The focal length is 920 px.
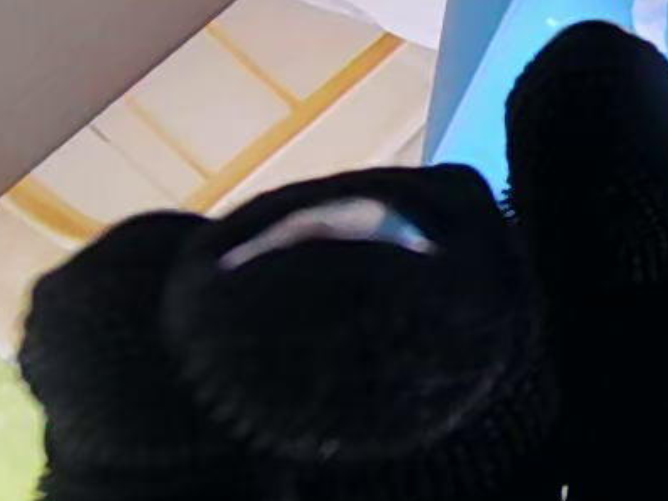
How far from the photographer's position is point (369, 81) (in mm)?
486

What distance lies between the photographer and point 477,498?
0.243 ft

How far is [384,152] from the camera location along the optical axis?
1.565 ft

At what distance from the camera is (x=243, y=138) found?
489 millimetres

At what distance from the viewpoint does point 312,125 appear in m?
0.48

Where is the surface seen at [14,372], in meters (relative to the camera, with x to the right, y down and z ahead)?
(-0.134, 0.053, 0.480)

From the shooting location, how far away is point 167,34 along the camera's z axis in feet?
1.60

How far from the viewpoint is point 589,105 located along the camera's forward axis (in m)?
0.09

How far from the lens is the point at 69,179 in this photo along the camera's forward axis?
49.5 cm

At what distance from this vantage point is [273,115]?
1.604 feet

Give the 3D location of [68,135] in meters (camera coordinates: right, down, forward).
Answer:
(-0.120, -0.057, 0.497)
